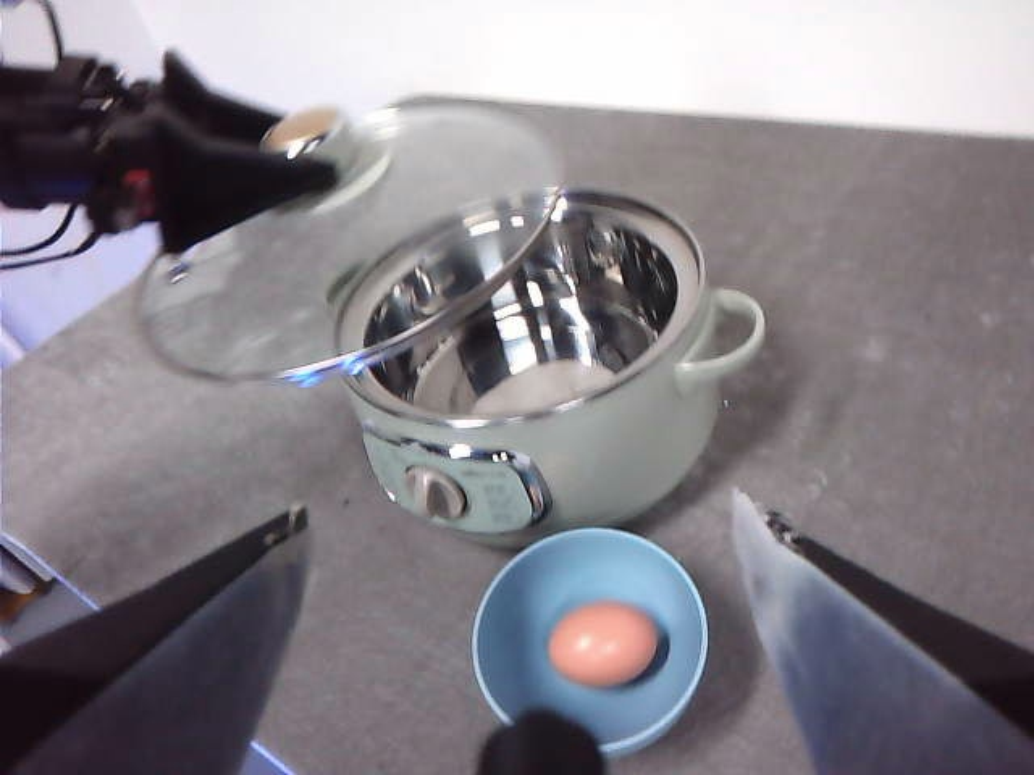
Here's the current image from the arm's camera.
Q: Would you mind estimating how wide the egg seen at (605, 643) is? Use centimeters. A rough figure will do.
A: 6 centimeters
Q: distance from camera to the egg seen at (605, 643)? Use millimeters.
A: 383 millimeters
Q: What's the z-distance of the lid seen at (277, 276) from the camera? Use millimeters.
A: 439 millimeters
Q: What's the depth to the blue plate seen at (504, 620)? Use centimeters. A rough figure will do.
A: 40 centimeters
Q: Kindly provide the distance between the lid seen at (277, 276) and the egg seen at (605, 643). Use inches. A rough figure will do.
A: 11 inches
